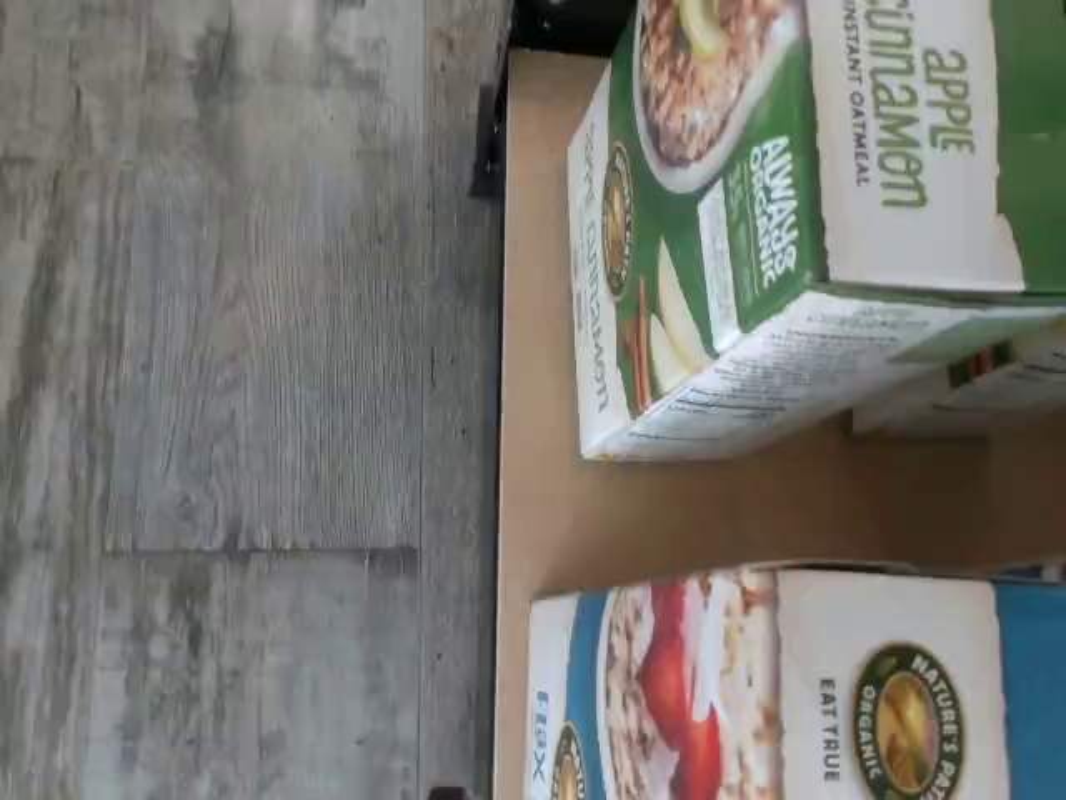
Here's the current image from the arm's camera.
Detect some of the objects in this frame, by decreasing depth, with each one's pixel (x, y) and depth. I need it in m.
- cardboard box: [567, 522], 0.379 m
- cardboard box: [1021, 380], 0.321 m
- cardboard box: [785, 214], 0.199 m
- cardboard box: [728, 684], 0.185 m

